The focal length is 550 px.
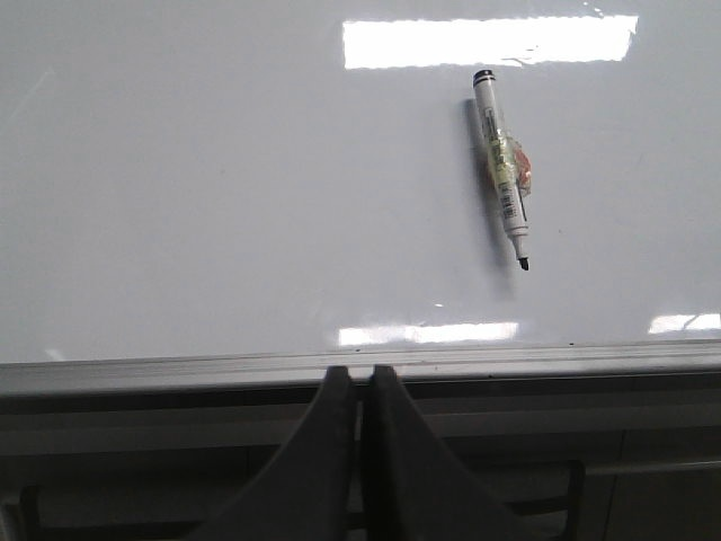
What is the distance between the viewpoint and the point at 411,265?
358mm

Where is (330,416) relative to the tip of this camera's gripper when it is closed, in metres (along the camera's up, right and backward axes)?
(0.006, -0.004, 0.027)

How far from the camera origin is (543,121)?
39.2 centimetres

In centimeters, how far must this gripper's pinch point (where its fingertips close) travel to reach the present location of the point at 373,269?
23.9

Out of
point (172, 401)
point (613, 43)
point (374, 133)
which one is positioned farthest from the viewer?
point (613, 43)

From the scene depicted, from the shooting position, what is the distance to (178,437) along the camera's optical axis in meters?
0.37

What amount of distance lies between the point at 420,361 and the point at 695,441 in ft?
0.81

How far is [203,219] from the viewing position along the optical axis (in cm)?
35.3

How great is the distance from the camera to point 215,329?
13.25 inches

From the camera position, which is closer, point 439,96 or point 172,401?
point 172,401

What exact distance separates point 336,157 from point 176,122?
107 mm

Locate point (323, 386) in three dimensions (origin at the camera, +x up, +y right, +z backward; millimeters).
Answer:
(-25, -7, -100)

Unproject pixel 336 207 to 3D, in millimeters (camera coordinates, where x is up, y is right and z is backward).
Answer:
(26, -16, -363)

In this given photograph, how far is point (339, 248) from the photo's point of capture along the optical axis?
0.36m

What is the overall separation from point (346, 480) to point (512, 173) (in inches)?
12.02

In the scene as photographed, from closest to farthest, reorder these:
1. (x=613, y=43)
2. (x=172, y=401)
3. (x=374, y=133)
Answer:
(x=172, y=401) < (x=374, y=133) < (x=613, y=43)

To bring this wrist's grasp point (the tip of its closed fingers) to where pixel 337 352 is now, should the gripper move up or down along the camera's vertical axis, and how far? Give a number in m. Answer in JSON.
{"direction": "down", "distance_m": 0.031}

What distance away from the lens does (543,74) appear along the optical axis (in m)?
0.40

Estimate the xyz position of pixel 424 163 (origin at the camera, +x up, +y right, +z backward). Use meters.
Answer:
(0.057, 0.043, -0.376)

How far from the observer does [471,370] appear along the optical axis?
343 millimetres

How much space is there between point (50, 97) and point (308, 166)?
0.17 m

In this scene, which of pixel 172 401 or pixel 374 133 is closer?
pixel 172 401

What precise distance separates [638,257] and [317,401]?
339 millimetres

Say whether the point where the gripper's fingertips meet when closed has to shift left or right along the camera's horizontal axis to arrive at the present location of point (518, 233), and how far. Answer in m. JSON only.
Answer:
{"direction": "right", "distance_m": 0.098}

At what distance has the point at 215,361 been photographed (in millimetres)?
331

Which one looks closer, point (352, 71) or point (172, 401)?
point (172, 401)

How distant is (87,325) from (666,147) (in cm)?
40.0
